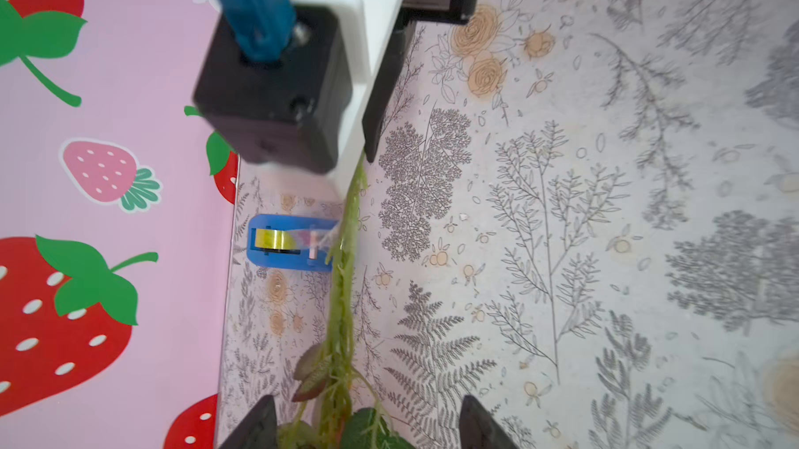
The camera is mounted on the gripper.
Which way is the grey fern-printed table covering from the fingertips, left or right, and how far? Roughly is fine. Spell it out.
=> fourteen centimetres to the right
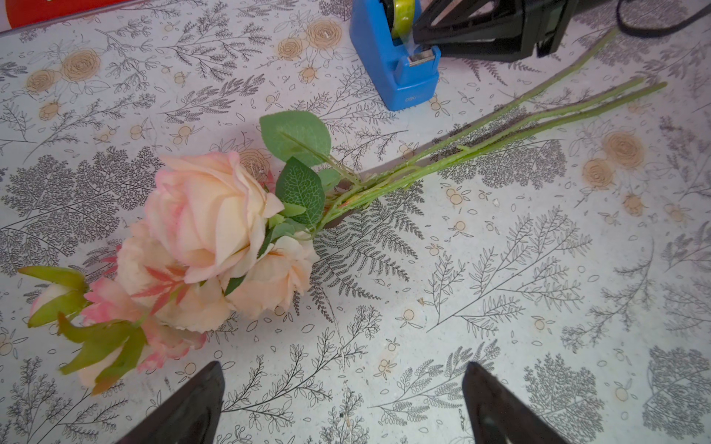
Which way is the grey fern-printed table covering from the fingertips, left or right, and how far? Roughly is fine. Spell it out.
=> sixteen centimetres to the right
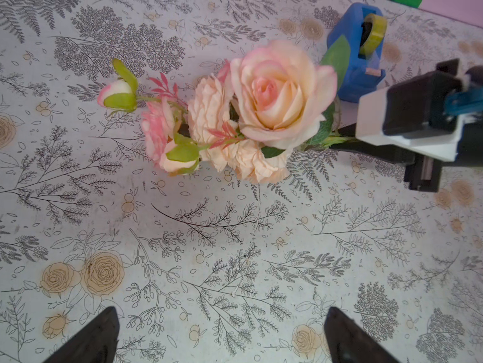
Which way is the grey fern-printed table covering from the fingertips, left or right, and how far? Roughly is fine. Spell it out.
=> fifteen centimetres to the left
